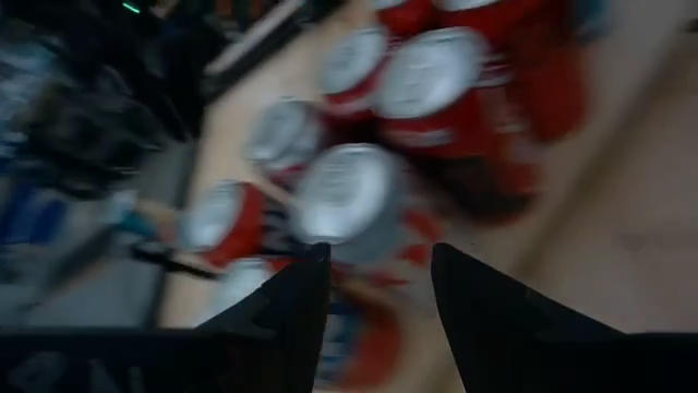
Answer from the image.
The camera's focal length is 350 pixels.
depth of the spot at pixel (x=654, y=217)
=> Close to 230 mm.
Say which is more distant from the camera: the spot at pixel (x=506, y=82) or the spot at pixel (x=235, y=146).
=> The spot at pixel (x=235, y=146) is deeper.
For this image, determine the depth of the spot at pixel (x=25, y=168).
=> About 3363 mm.
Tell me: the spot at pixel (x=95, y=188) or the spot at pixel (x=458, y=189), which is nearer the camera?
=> The nearer one is the spot at pixel (x=458, y=189).
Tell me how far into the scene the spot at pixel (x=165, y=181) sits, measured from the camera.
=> Somewhere near 3114 mm.
